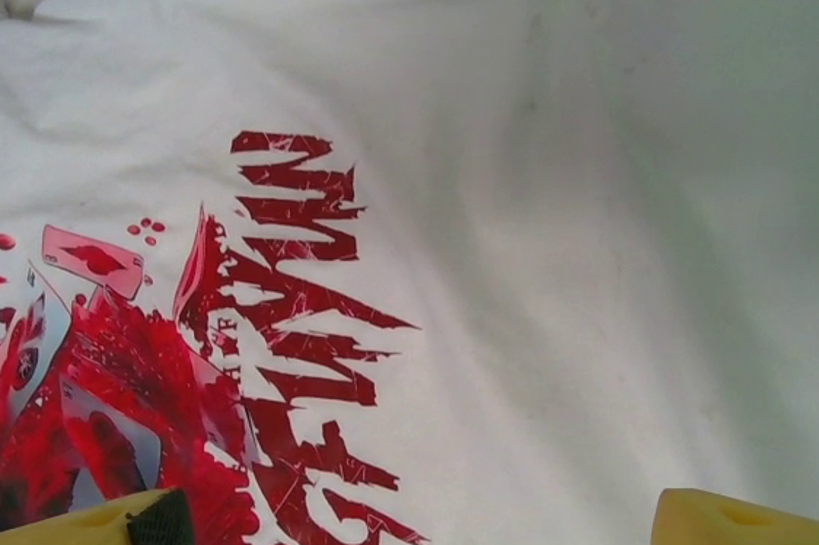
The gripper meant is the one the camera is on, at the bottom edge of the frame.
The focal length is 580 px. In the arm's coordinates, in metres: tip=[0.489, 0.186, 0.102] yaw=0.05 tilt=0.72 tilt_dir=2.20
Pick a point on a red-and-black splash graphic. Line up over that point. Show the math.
Red-and-black splash graphic: pixel (171, 398)
Spot straight below the gripper: (546, 453)
Offset right in the picture ≈ -0.150 m
Offset up in the picture ≈ 0.016 m
Picture right, in the arm's axes = (cos(yaw), sin(yaw)) = (cos(0.05), sin(0.05)) = (0.999, 0.050)
Picture up, in the arm's axes = (-sin(yaw), cos(yaw)) = (-0.050, 0.999)
Move = offset right × picture right + offset up × picture up = -0.150 × (0.999, 0.050) + 0.016 × (-0.050, 0.999) = (-0.151, 0.008) m
New position = tip + move = (0.489, 0.186) + (-0.151, 0.008) = (0.338, 0.194) m
Distance to move = √((-0.151)² + 0.008²) = 0.151 m
Lined up to begin with (within 0.02 m)? 0.151 ≥ 0.02, so no
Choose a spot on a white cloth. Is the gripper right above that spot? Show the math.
White cloth: pixel (614, 156)
Spot straight below the gripper: (546, 453)
Offset right in the picture ≈ 0.023 m
Offset up in the picture ≈ 0.089 m
Picture right, in the arm's axes = (cos(yaw), sin(yaw)) = (cos(0.05), sin(0.05)) = (0.999, 0.050)
Picture up, in the arm's axes = (-sin(yaw), cos(yaw)) = (-0.050, 0.999)
Move = offset right × picture right + offset up × picture up = 0.023 × (0.999, 0.050) + 0.089 × (-0.050, 0.999) = (0.019, 0.090) m
New position = tip + move = (0.489, 0.186) + (0.019, 0.090) = (0.508, 0.276) m
Distance to move = √(0.019² + 0.090²) = 0.092 m
Lined up (within 0.02 m)? 0.092 ≥ 0.02, so no
